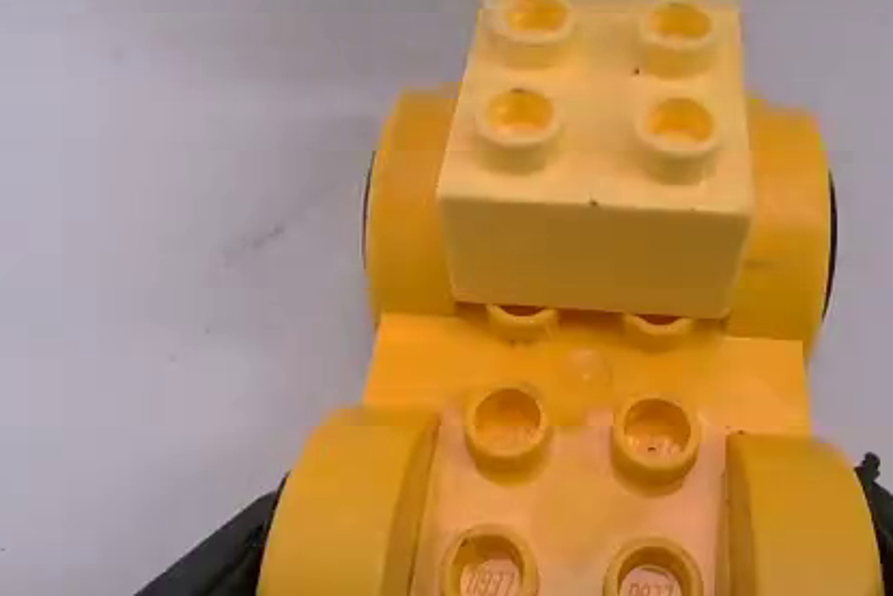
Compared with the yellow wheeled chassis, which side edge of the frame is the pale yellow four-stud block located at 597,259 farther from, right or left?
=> left
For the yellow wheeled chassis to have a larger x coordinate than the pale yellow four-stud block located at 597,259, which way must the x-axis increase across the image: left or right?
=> left
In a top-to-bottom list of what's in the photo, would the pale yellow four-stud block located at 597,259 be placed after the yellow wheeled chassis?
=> no
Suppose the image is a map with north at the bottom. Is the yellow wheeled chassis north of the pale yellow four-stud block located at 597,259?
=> yes
